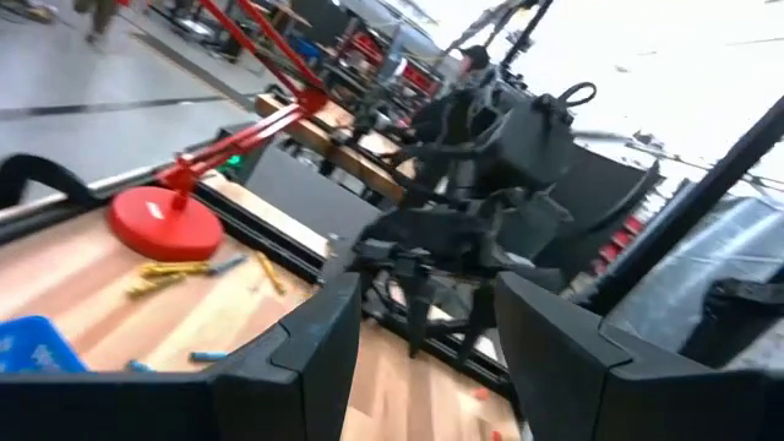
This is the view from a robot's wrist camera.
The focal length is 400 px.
Find the left/right offset of the blue basket at pixel [37, 350] relative to the tips of the gripper.
[1] right 287 mm
[2] left 287 mm
Answer: 2
What advance is still needed to bring the fingertips level with the blue basket at pixel [37, 350]?
[1] 268 mm
[2] 468 mm
[3] 154 mm
Answer: 3
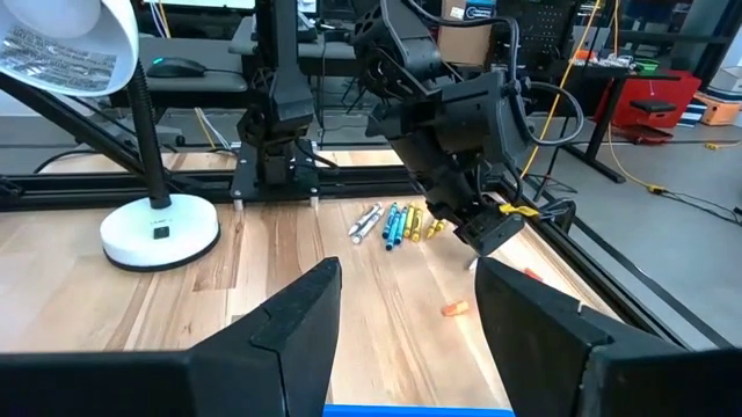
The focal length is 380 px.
Find the left/right offset of the grey-white crayon at pixel [372, 221] relative to the tips of the gripper.
Answer: left 19 mm
What advance is still needed to bring the fingertips level with the grey-white crayon at pixel [372, 221]?
[1] 1651 mm
[2] 801 mm
[3] 389 mm
Answer: 3
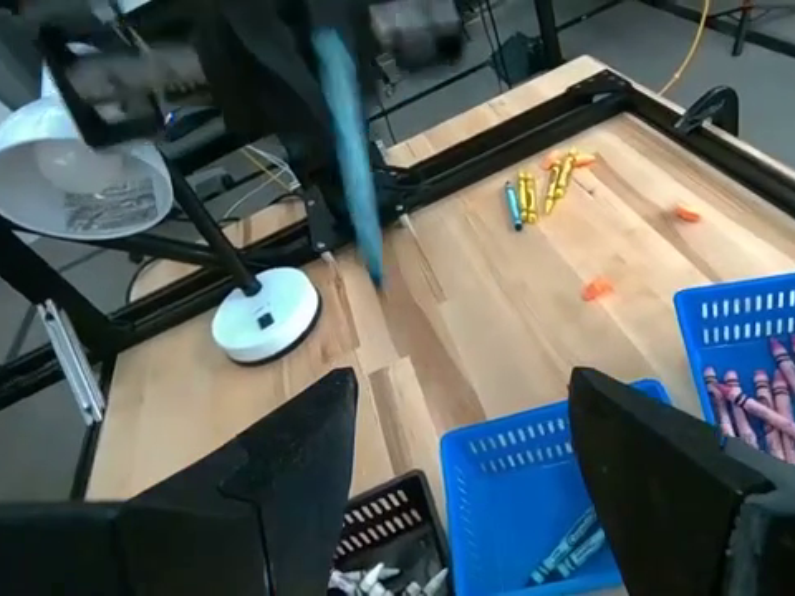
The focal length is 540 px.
Find the left/right offset of the blue basket at pixel [517, 499] relative to the tips of the gripper.
[1] left 59 mm
[2] right 59 mm
Answer: 2
What advance is still needed to bring the fingertips level with the blue basket at pixel [517, 499]?
[1] 330 mm
[2] 213 mm
Answer: 2
